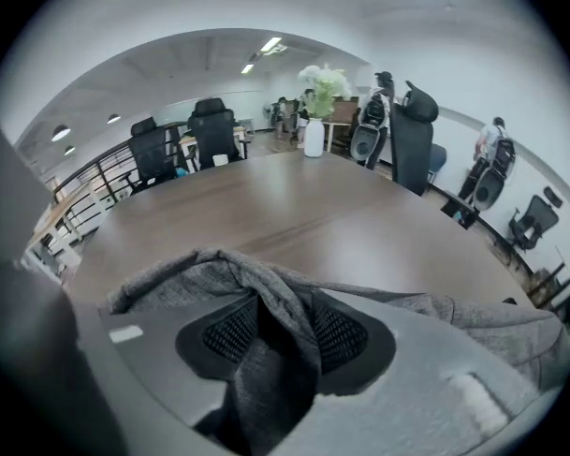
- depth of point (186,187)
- About 332 millimetres from the camera.
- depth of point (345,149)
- About 3020 millimetres from the camera.
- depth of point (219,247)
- About 188 millimetres from the camera.
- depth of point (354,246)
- About 181 millimetres from the camera.
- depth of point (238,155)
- About 1531 millimetres from the camera.
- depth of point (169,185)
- About 350 millimetres from the camera.
